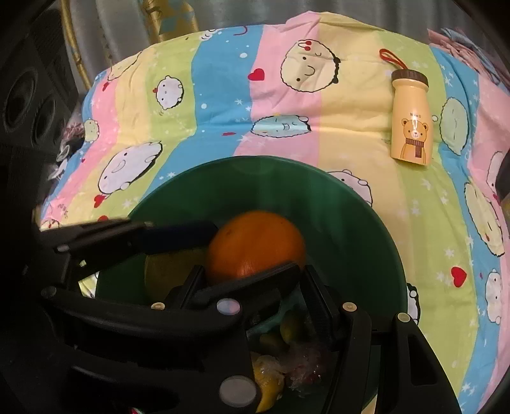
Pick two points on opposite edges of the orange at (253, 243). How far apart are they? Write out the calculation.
Actual size ≈ 5.5 cm
Edges: (207, 252), (301, 235)
Size in the image = √((301 - 207)² + (252 - 235)²) = 96 px
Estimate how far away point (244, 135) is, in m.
0.312
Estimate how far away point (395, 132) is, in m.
0.206
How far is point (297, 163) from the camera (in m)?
0.137
